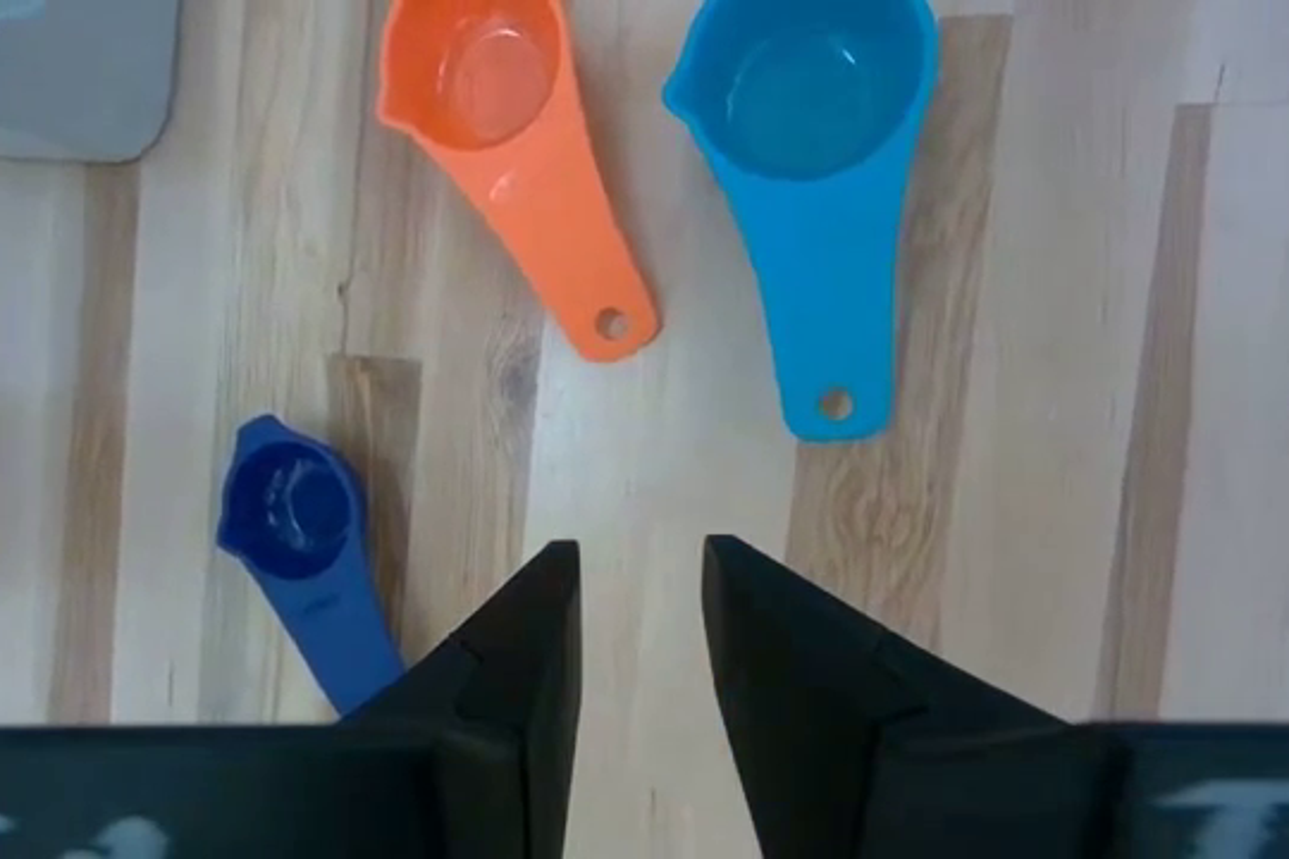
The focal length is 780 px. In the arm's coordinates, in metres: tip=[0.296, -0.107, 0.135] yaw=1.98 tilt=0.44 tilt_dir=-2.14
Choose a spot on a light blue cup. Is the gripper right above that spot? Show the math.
Light blue cup: pixel (796, 94)
Going straight down, the gripper lands at: (716, 500)
Gap right in the image ≈ 0.025 m
Gap up in the image ≈ 0.124 m
Image right, in the arm's axes = (cos(yaw), sin(yaw)) = (cos(1.98), sin(1.98)) = (-0.398, 0.917)
Image up, in the arm's axes = (-sin(yaw), cos(yaw)) = (-0.917, -0.398)
Move = gap right · image right + gap up · image up = 0.025 · (-0.398, 0.917) + 0.124 · (-0.917, -0.398) = (-0.124, -0.026) m
Goal = tip + move = (0.296, -0.107) + (-0.124, -0.026) = (0.172, -0.133) m
Length of the move = √((-0.124)² + (-0.026)²) = 0.127 m
Lined up (within 0.02 m)? 0.127 ≥ 0.02, so no
